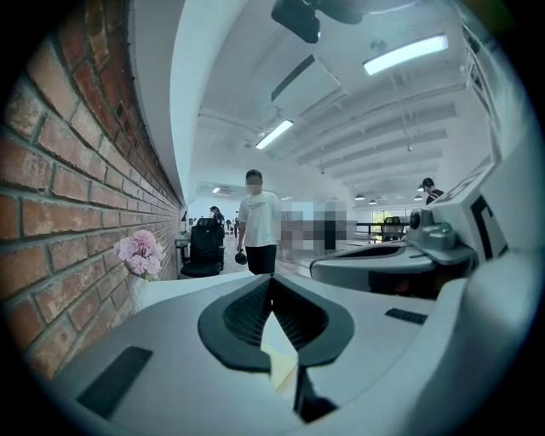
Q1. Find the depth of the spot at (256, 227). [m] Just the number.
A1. 1.43

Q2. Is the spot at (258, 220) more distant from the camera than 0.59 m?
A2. yes

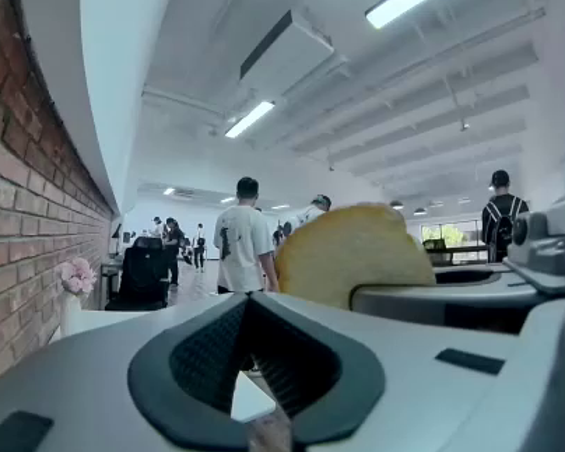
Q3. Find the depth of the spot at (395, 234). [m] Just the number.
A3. 0.14

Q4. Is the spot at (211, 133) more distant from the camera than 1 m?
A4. yes

